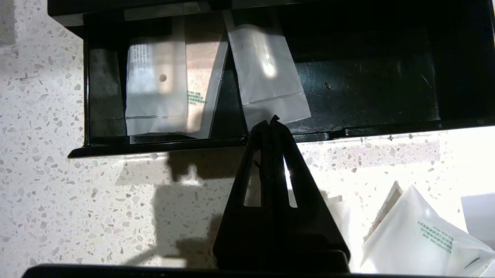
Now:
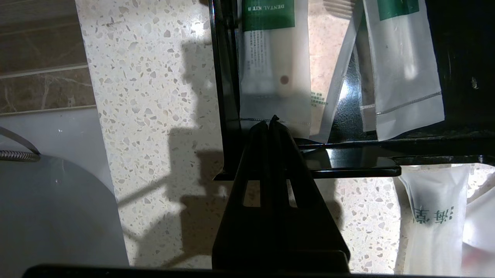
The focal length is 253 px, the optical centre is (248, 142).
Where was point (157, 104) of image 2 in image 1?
[60, 151]
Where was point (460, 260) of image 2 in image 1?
out of view
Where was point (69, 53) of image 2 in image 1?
hidden
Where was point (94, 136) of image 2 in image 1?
hidden
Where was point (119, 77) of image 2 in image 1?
[24, 126]
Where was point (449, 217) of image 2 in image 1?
hidden
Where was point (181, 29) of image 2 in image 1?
hidden
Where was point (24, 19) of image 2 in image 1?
out of view
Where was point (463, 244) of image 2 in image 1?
out of view
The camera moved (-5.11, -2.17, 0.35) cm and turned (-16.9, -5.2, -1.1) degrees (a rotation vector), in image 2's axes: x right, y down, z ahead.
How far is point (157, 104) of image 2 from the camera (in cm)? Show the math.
Same point in image 1: (60, 151)
Lens distortion: small
With the camera's turn undone = (60, 151) rotated by (16.9, 5.2, 1.1) degrees = (88, 73)
Shift in x = 88 - 157 = -69 px
Pixels from centre = 88 - 248 = -160 px
Depth = (focal length · move right - pixels from centre · move ahead) / shift = (253 · (-5.11) - (-160) · 0.35) / (-69) = (-1292.83 - (-56)) / (-69) = -1236.83 / (-69) = 17.9 cm
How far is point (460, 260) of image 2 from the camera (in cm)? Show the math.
Same point in image 1: out of view, so can't triangulate
Depth ≈ 15.6 cm
